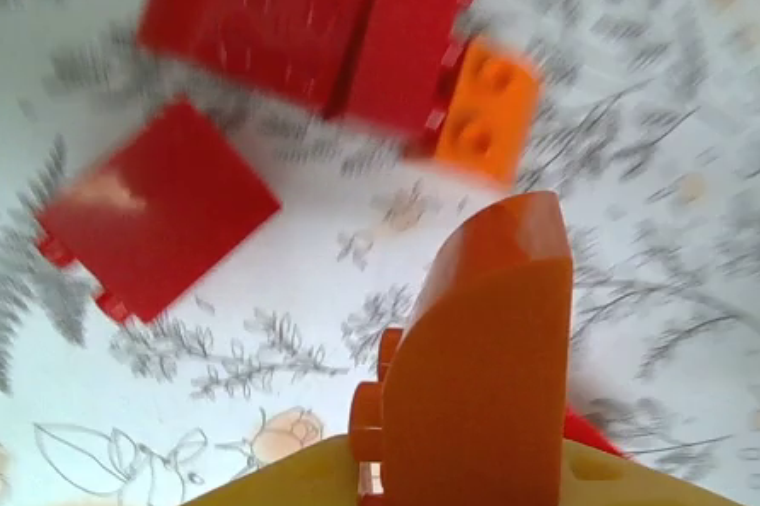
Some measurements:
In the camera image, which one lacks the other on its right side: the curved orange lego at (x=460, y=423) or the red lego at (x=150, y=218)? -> The curved orange lego.
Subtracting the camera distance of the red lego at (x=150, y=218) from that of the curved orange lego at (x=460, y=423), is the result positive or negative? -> Negative.
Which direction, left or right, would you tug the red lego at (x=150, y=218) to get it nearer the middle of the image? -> Right.
